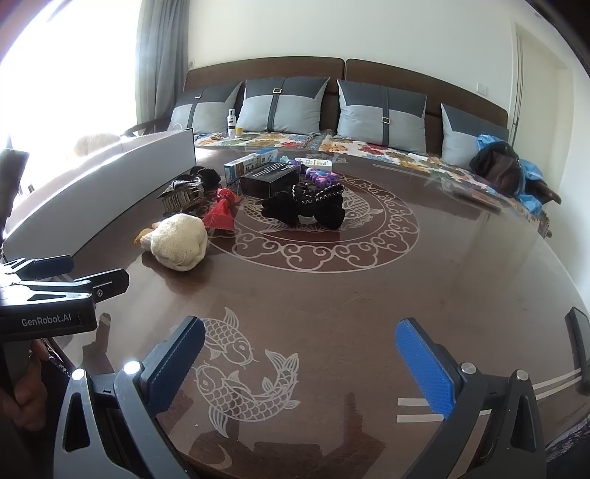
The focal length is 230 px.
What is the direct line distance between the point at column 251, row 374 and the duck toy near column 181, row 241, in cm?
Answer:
13.9 centimeters
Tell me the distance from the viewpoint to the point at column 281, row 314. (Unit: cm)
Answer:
18.8 centimeters
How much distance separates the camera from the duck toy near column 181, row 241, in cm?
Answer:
20.1 centimeters
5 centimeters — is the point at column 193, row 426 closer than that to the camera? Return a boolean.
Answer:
false
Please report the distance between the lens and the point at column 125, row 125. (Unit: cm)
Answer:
122.9 centimeters
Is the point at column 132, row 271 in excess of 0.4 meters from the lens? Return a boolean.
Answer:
false
